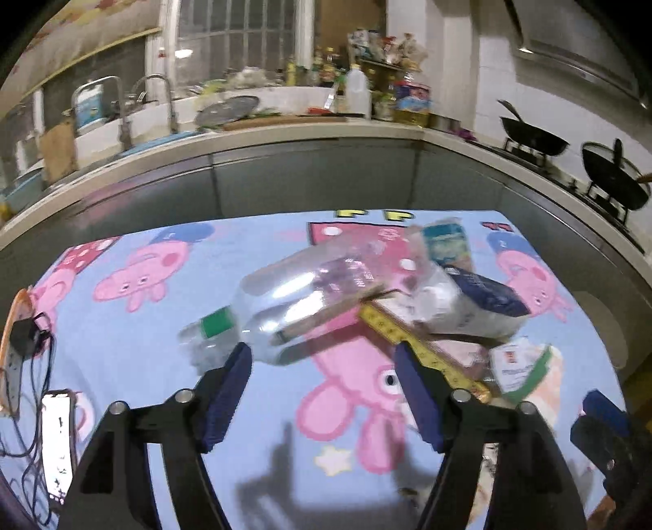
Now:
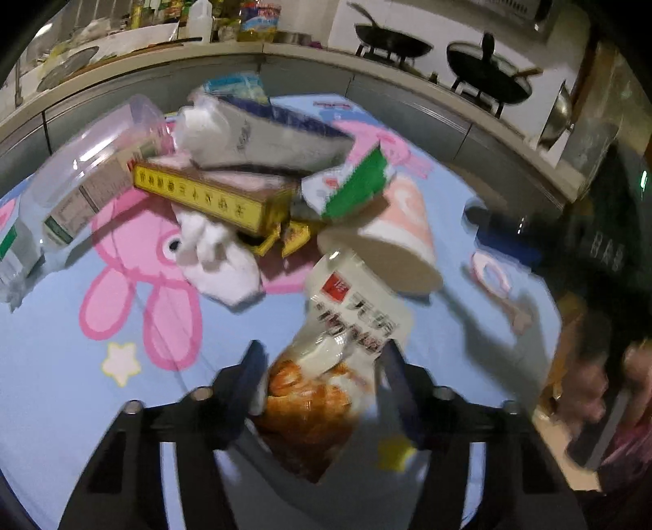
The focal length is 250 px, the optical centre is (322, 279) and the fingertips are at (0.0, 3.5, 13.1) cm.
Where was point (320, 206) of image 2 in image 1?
[503, 384]
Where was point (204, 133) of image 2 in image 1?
[445, 315]
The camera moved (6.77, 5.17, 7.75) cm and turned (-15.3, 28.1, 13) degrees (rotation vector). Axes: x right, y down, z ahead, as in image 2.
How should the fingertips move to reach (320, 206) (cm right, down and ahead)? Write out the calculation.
Same point in image 1: (503, 384)
Lens distortion: too large to triangulate
Depth by eye ≈ 14.4 cm
Right of the camera ≈ -0.1 cm
Down from the camera ≈ -4.4 cm
From the fingertips = (right, down, depth) - fingertips = (-0.1, -4.4, 14.4) - (0.0, 3.5, 13.1) = (-0.1, -7.9, 1.3) cm
Between the fingers? no
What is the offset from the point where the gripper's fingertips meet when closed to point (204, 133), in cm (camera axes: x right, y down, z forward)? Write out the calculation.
Same point in image 1: (445, 315)
Lens distortion: too large to triangulate
Depth by eye ≈ 11.5 cm
Right of the camera ≈ -6.8 cm
Down from the camera ≈ -8.5 cm
From the fingertips = (right, down, depth) - fingertips = (-6.8, -8.5, 11.5) - (0.0, 3.5, 13.1) = (-6.8, -12.0, -1.6) cm
Between the fingers? no
